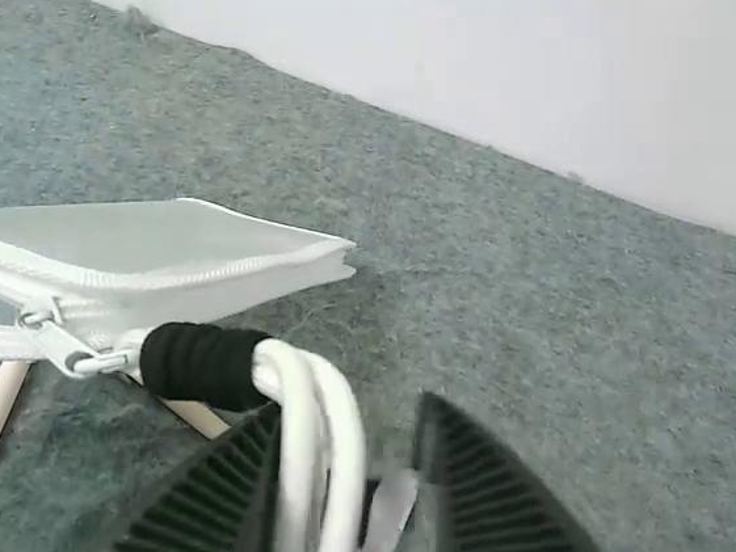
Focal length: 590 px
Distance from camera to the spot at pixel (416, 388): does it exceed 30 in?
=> no
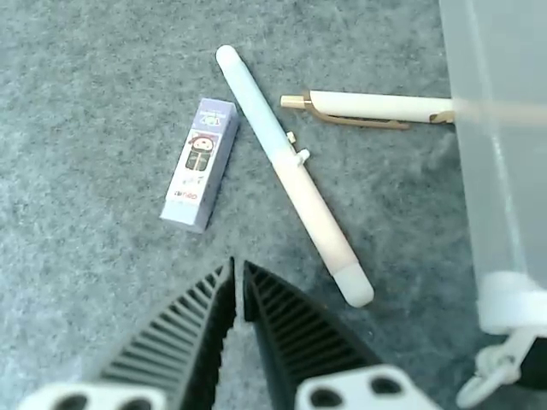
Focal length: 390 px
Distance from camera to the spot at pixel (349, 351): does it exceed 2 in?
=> yes
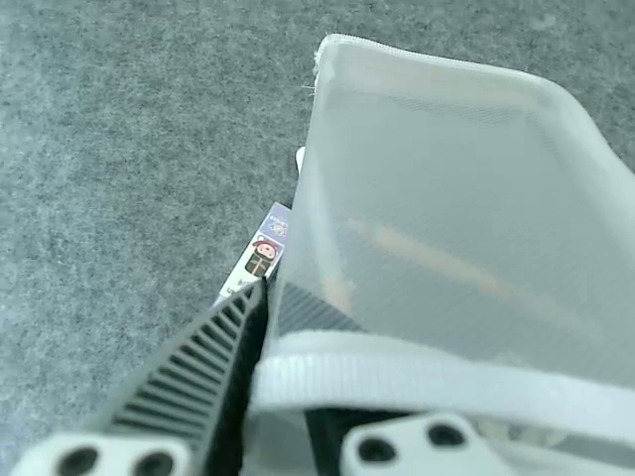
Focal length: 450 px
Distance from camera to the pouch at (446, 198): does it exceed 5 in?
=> yes
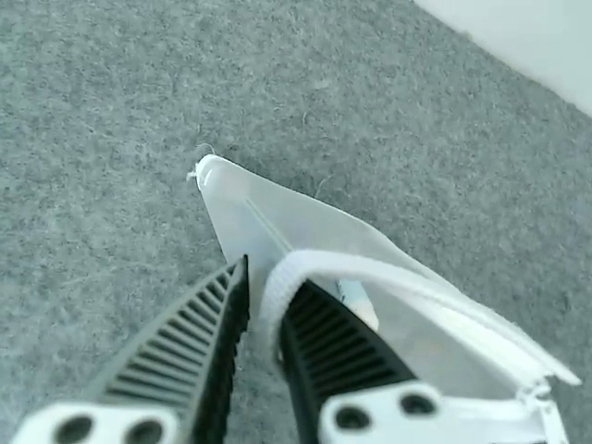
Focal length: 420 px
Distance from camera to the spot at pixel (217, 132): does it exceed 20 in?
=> no
